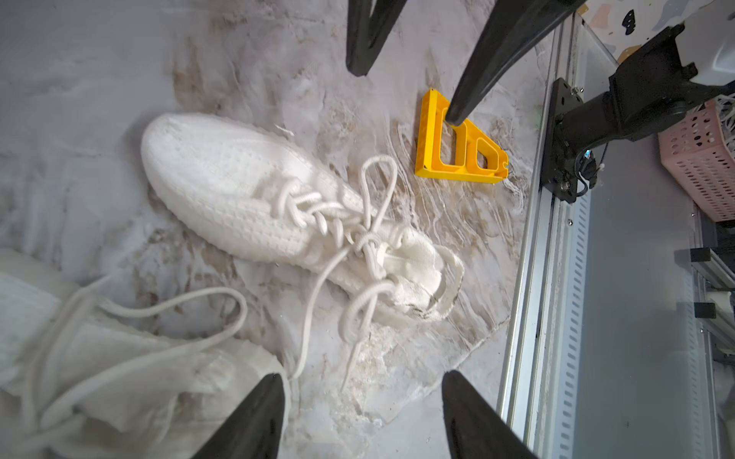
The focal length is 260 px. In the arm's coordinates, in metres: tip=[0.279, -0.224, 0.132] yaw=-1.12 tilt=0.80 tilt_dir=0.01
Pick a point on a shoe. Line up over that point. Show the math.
Shoe: pixel (116, 391)
Spot straight below the gripper: (301, 342)
Gap right in the picture ≈ -0.093 m
Gap up in the picture ≈ -0.008 m
Picture right, in the arm's axes = (cos(yaw), sin(yaw)) = (cos(-1.12), sin(-1.12)) = (0.436, -0.900)
Picture up, in the arm's axes = (-sin(yaw), cos(yaw)) = (0.900, 0.436)
Move = gap right * picture right + gap up * picture up = -0.093 * (0.436, -0.900) + (-0.008) * (0.900, 0.436) = (-0.048, 0.080) m
Goal = tip + move = (0.279, -0.224) + (-0.048, 0.080) = (0.231, -0.144) m
Length of the move = sqrt((-0.048)^2 + 0.080^2) = 0.093 m
Already lined up (within 0.02 m)? 0.093 >= 0.02, so no
